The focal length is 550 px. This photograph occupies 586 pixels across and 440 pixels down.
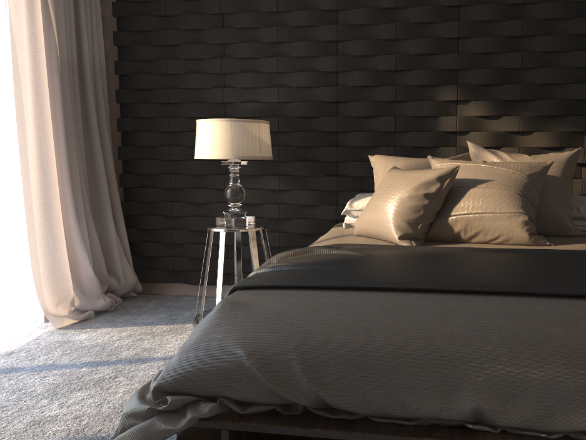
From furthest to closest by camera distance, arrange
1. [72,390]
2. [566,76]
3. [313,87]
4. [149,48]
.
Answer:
[149,48] > [313,87] > [566,76] > [72,390]

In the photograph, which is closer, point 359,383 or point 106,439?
point 359,383

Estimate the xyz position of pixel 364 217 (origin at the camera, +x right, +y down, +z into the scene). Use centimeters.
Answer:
(36, -1, 272)

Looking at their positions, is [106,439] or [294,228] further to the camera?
[294,228]

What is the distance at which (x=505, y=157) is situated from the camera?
289 centimetres

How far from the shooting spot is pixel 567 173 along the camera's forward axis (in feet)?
9.14

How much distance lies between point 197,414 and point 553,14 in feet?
10.1

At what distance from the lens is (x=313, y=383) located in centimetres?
157

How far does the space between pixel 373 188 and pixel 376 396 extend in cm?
228

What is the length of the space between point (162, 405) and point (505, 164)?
191 centimetres

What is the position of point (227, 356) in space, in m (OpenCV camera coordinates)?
(-0.19, 0.40, 1.67)

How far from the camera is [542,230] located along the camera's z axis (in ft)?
8.89

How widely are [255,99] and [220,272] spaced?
128 centimetres

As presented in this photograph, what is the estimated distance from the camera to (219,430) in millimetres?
1983

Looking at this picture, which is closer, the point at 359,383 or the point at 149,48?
the point at 359,383

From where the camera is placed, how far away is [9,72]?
3195mm

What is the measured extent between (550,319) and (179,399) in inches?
43.5

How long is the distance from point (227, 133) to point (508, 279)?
6.25 feet

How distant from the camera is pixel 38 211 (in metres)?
3.40

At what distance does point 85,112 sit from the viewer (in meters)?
3.86

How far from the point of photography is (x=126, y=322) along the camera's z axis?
3.58 m

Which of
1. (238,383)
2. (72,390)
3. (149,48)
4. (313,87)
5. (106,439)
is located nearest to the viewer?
(238,383)

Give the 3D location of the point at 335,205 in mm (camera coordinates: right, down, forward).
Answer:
(292, -98, 3753)
